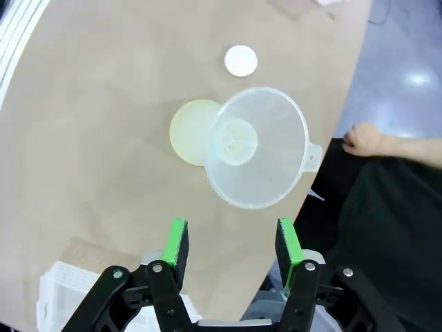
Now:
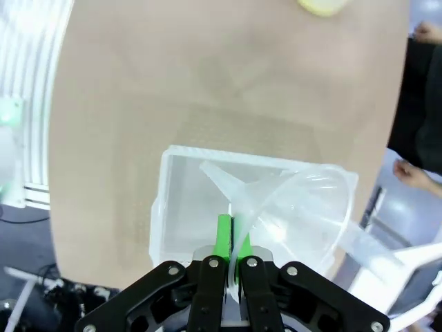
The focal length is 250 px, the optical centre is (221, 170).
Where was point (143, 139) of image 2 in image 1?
[39, 251]
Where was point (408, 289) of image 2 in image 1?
out of view
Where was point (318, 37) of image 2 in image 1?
[191, 192]
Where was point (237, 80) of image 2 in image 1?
[108, 225]
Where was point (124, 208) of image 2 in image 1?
[29, 289]
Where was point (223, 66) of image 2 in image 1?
[97, 213]
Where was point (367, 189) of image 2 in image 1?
[237, 314]
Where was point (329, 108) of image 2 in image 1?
[194, 253]
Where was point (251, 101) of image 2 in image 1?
[119, 242]
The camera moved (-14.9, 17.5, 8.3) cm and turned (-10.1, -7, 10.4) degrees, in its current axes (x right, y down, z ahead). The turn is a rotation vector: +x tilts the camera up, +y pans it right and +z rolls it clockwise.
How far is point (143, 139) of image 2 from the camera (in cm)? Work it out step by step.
In image 1: (39, 251)
Lens distortion: too large to triangulate
Depth by eye: about 32.9 cm
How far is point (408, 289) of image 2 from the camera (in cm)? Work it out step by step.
In image 1: out of view, so can't triangulate
Depth by eye: about 65.2 cm
